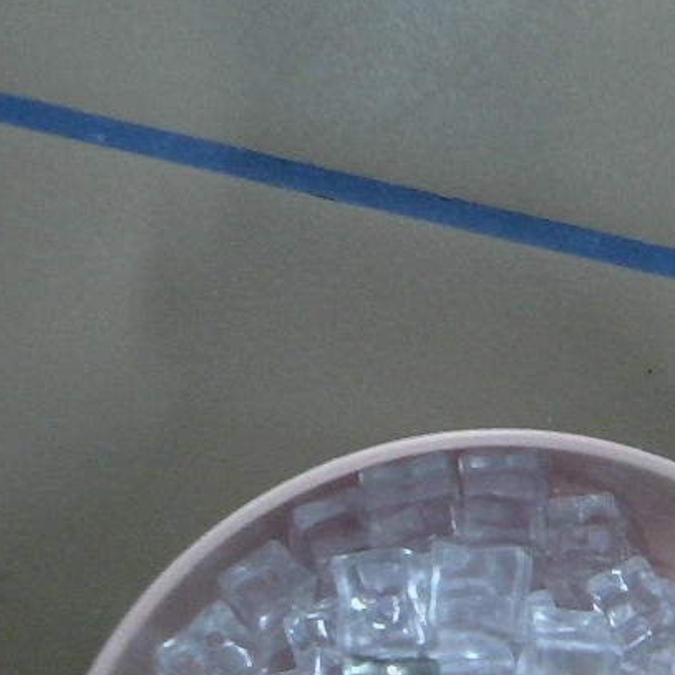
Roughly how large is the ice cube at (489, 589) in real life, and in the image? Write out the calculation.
True size ≈ 2.6 cm
Endpoints: (432, 584), (526, 593)
Size in pixels = sqrt((526 - 432)^2 + (593 - 584)^2) = 94 px
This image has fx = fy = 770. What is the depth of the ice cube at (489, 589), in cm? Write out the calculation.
Depth = focal length * true size / size in pixels = 770 * 2.6 / 94 = 21.3 cm
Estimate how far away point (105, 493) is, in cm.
26.2
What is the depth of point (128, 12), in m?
0.26
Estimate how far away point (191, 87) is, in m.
0.26
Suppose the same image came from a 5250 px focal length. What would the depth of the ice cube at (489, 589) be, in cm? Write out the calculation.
Depth = focal length * true size / size in pixels = 5250 * 2.6 / 94 = 145.2 cm
